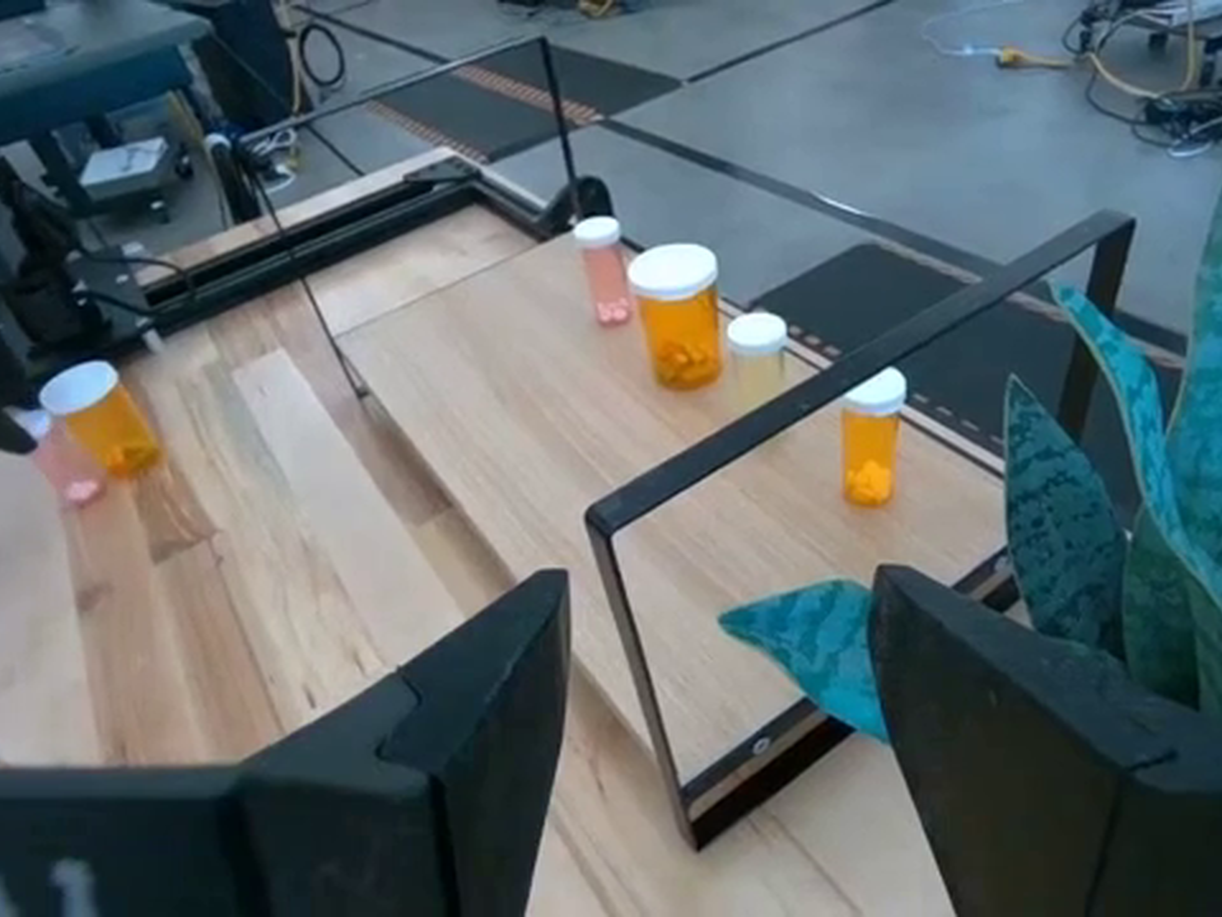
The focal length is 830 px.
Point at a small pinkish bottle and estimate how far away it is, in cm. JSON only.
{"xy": [594, 230], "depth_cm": 47.8}
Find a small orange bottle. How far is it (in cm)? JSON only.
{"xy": [866, 434], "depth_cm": 34.8}
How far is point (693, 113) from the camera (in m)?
3.320
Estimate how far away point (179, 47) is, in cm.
100.3
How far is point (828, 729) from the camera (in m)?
0.332
